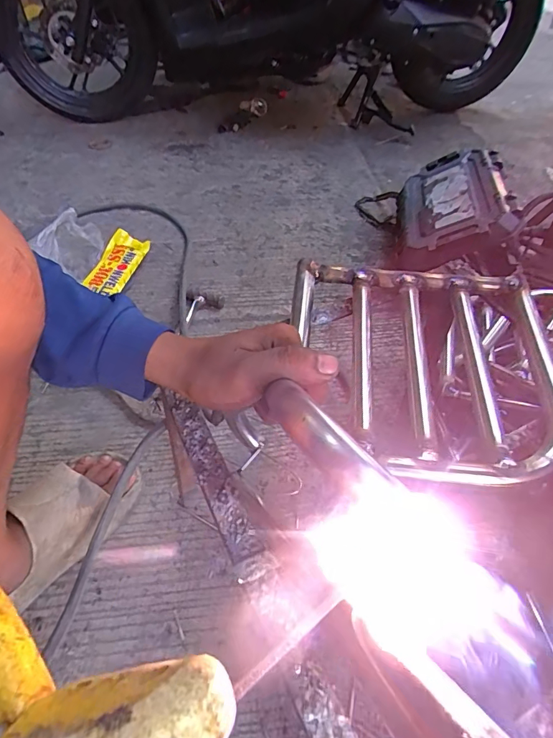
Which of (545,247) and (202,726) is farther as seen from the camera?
(545,247)

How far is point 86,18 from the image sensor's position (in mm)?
1289

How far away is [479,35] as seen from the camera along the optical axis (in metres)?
1.421

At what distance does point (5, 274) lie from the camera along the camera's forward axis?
0.676 ft

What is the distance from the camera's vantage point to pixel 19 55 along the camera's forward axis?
4.541 ft

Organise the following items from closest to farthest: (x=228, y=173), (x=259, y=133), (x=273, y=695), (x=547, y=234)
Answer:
(x=273, y=695) < (x=547, y=234) < (x=228, y=173) < (x=259, y=133)

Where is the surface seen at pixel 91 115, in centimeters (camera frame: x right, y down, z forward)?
(-64.9, -89.2, 151.7)

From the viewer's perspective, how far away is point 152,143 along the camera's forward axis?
1.441m

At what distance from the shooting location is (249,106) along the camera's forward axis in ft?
5.310

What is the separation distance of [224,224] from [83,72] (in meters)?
0.822

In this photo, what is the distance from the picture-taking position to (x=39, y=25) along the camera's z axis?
132.3cm

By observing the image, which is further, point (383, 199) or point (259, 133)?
point (259, 133)

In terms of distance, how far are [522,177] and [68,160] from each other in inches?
55.16

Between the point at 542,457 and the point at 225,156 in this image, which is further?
the point at 225,156

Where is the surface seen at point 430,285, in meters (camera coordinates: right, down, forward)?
(0.165, -0.090, 0.463)

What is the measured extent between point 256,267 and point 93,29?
0.992 meters

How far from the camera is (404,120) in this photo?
152.2 cm

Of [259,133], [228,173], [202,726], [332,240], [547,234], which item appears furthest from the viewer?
[259,133]

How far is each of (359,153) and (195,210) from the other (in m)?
0.619

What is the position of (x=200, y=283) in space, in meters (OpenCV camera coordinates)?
(-0.166, -0.188, 0.947)

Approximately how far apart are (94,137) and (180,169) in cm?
39.7

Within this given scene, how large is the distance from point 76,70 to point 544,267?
59.37 inches

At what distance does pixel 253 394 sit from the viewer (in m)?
0.278
